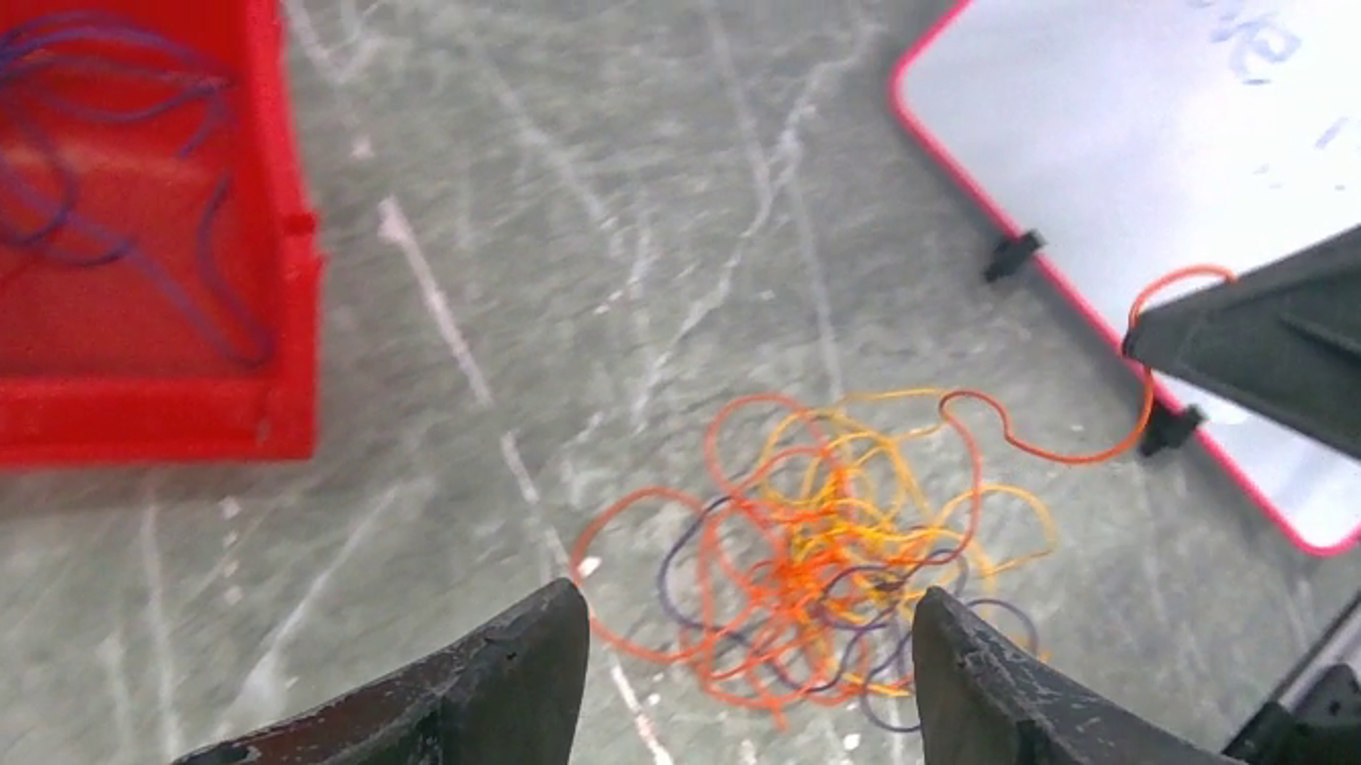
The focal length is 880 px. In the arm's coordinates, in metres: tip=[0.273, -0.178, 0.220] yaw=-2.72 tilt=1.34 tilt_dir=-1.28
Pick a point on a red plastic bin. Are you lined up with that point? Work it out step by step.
Red plastic bin: at (49, 335)
Going straight down, the gripper lands at: (472, 747)
Gap right in the picture ≈ -0.156 m
Gap up in the picture ≈ 0.118 m
Picture right, in the arm's axes = (cos(yaw), sin(yaw)) = (cos(-2.72), sin(-2.72)) = (-0.912, -0.409)
Picture up, in the arm's axes = (-sin(yaw), cos(yaw)) = (0.409, -0.912)
Move = gap right × picture right + gap up × picture up = -0.156 × (-0.912, -0.409) + 0.118 × (0.409, -0.912) = (0.191, -0.044) m
Target = tip + move = (0.273, -0.178) + (0.191, -0.044) = (0.464, -0.222) m
Distance to move = √(0.191² + (-0.044)²) = 0.196 m
Lined up (within 0.02 m)? 0.196 ≥ 0.02, so no
